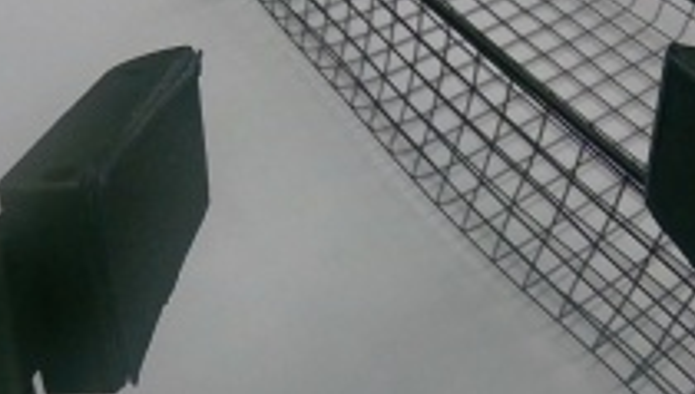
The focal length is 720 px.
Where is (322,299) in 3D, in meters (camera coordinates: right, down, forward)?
(-0.007, 0.031, 0.225)

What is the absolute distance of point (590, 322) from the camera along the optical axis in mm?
205

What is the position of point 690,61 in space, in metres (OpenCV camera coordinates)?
(0.048, -0.019, 0.097)

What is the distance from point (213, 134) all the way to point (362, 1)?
3.92 inches

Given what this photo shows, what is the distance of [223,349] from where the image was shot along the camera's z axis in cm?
21.5

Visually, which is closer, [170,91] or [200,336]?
[170,91]

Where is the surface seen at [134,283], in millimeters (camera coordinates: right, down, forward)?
(-23, 9, 82)

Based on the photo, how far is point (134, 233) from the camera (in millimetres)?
81

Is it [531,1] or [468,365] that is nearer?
[468,365]

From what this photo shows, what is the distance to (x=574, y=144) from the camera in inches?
10.37

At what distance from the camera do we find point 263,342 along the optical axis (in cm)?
21.7

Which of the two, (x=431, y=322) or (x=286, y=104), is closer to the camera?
(x=431, y=322)

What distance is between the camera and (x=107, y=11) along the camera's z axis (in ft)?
1.025

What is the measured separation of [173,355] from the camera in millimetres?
214

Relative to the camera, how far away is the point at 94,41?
11.80 inches

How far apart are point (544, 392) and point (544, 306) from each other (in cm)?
2.7

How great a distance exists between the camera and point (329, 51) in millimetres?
293

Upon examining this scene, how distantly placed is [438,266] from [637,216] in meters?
0.073

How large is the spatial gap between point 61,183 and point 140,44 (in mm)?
243

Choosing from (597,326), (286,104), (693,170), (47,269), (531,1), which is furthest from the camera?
(531,1)

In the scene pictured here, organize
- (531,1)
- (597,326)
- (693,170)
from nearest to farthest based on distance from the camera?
1. (693,170)
2. (597,326)
3. (531,1)

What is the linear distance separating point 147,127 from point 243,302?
0.146 meters
